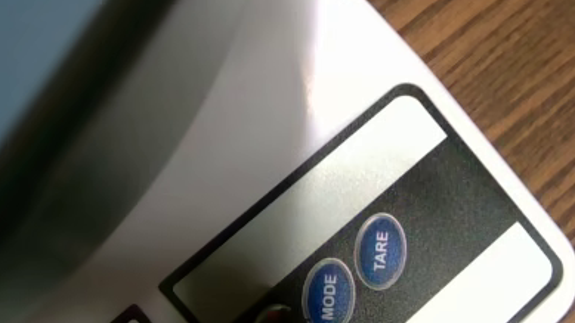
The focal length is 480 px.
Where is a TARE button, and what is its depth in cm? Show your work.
Position in the image: (382, 236)
Endpoints: (380, 213), (380, 289)
Size in the image = 289 - 213 = 76 px
True size ~ 1.6 cm
Depth = focal length * true size / size in the image = 480 * 1.6 / 76 = 10.1 cm
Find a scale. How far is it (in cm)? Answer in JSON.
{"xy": [336, 204], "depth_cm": 10.0}
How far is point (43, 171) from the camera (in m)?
0.10
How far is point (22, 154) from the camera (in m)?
0.10
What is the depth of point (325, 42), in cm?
10.3
